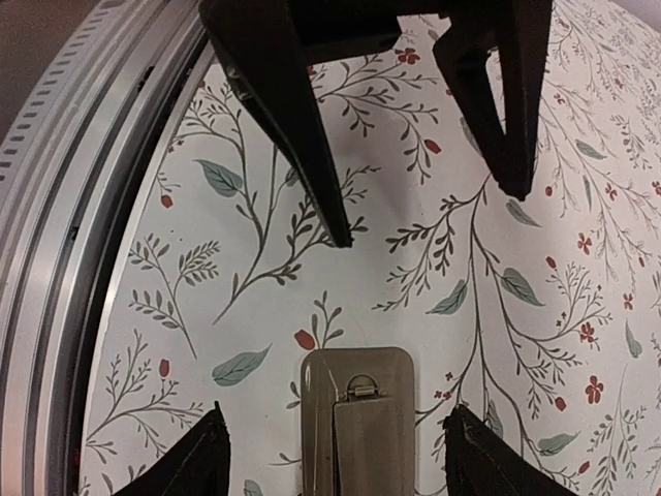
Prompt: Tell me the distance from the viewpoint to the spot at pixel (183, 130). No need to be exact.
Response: 0.19 meters

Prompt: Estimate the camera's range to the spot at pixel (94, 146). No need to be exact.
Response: 0.18 meters

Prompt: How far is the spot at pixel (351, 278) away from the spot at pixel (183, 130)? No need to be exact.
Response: 0.13 meters

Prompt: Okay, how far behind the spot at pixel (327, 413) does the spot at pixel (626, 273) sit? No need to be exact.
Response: 0.06 meters

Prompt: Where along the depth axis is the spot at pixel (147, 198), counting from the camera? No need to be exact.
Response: 0.18 meters

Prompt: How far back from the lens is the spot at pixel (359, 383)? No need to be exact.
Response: 0.13 meters

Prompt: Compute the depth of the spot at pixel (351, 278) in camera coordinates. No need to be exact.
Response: 0.17 meters

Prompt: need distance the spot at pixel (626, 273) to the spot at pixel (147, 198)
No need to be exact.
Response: 0.31 meters

